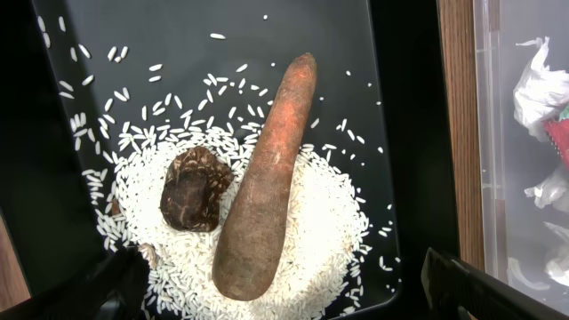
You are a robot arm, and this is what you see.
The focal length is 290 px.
<question>What's the distance to the brown stick located at (x=266, y=186) from the camera position? No need to be exact. Use a full sentence.</question>
<answer>The brown stick located at (x=266, y=186) lies at roughly 12 centimeters from the camera.</answer>
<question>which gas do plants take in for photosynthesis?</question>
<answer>carbon dioxide</answer>
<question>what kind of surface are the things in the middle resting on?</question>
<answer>they're on a heap of white grains spread over a flat black surface.</answer>
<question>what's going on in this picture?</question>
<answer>a long reddish-brown tapered object and a dark brown lump are lying on a pile of white rice-like grains in a black tray, with a clear plastic bin off to the right.</answer>
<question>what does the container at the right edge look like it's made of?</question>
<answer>it looks like clear or frosted plastic.</answer>
